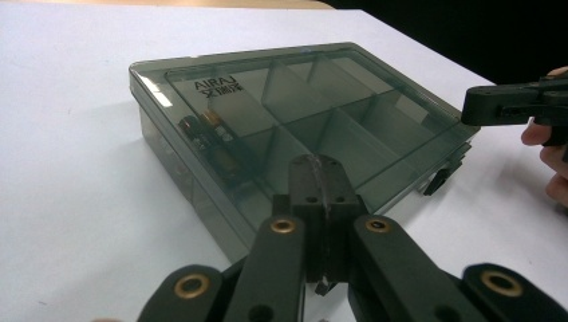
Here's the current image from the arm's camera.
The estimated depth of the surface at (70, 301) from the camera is 11 centimetres.
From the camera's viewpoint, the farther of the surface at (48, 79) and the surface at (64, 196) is the surface at (48, 79).
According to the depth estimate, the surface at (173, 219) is 14 centimetres from the camera.
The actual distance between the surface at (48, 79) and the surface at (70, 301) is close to 15 centimetres.
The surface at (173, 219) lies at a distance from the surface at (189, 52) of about 18 centimetres.
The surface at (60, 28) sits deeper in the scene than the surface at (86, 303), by 13 centimetres.
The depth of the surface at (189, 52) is 27 centimetres.
